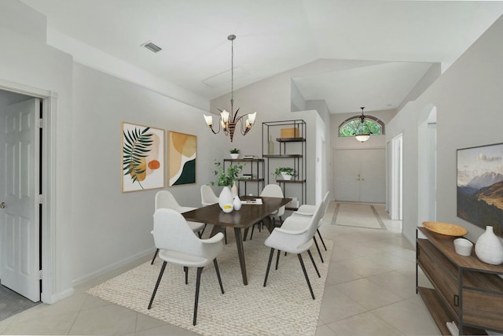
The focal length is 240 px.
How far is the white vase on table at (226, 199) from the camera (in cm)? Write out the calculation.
Endpoints: (226, 186), (226, 212)
True size: about 32.5 cm
Size in pixels = 212 - 186 = 26 px
Distance = focal length * true size / size in pixels = 240 * 32.5 / 26 = 300.0 cm
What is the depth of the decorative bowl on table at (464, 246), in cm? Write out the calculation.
Endpoints: (454, 246), (473, 246)
True size: about 14.0 cm
Size in pixels = 473 - 454 = 19 px
Distance = focal length * true size / size in pixels = 240 * 14.0 / 19 = 176.8 cm
